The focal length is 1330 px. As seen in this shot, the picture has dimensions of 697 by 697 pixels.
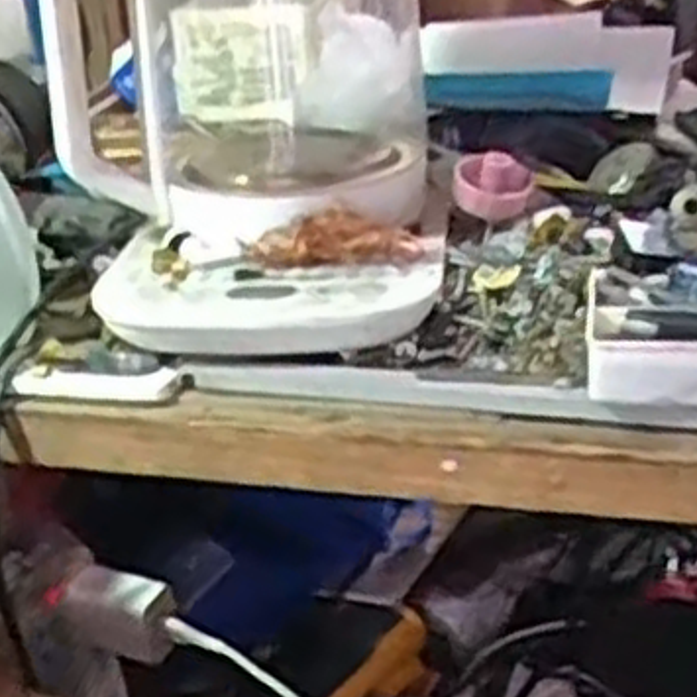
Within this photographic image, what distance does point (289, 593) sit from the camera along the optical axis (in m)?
0.954

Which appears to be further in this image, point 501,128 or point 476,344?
point 501,128

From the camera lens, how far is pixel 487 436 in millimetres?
561

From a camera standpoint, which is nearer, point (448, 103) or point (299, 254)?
point (299, 254)

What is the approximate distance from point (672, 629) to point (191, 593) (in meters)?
0.334

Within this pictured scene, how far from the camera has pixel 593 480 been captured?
550 millimetres

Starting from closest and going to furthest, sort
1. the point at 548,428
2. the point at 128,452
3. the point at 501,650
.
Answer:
the point at 548,428 < the point at 128,452 < the point at 501,650

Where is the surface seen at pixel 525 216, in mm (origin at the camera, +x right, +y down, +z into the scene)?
(89, -66, 681)

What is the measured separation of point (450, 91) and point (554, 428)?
0.260 meters

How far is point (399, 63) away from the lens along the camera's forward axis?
0.735 meters

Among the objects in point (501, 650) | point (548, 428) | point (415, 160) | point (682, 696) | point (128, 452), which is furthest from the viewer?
point (501, 650)

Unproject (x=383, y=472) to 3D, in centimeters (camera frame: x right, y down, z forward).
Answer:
(1.5, 5.4, 57.8)

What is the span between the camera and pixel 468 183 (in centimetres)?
68.6

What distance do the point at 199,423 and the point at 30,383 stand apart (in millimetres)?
90

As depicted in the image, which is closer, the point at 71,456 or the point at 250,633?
the point at 71,456

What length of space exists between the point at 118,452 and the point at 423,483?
0.481 feet

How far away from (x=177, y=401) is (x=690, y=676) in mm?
410

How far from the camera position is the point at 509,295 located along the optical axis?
0.621 m

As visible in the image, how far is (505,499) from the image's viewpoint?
1.869ft

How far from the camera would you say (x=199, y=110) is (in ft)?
2.628

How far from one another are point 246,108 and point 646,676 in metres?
0.435

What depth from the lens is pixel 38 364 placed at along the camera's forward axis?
0.637 metres

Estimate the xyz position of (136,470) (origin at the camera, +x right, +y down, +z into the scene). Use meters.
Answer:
(-0.100, 0.057, 0.618)
